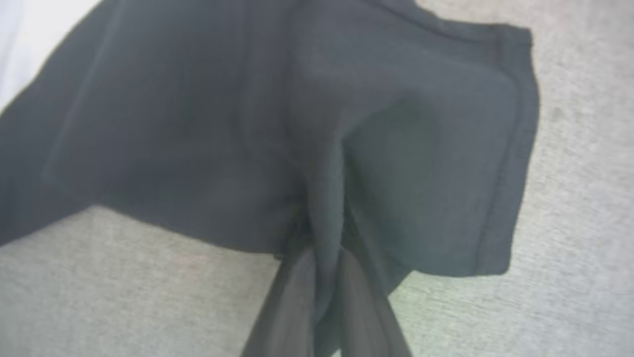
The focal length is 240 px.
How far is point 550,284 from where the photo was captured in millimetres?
113

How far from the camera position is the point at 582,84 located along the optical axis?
110 mm

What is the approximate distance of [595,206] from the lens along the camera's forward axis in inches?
4.44

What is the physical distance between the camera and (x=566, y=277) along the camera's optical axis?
11.4 cm

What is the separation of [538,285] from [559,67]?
10.3 cm

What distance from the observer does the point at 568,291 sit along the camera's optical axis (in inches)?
4.49

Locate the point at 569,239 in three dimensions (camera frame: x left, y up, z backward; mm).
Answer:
(-120, -30, -113)

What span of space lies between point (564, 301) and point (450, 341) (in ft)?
0.201

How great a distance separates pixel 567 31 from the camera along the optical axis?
110 millimetres

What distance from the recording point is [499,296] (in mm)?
111

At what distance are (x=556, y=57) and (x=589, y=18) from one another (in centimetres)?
2.9

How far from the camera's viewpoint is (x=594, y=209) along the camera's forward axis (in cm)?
11.3

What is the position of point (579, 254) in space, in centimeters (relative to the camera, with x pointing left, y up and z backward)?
(-12.7, -3.8, -11.4)

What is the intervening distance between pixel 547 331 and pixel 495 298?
0.114 ft
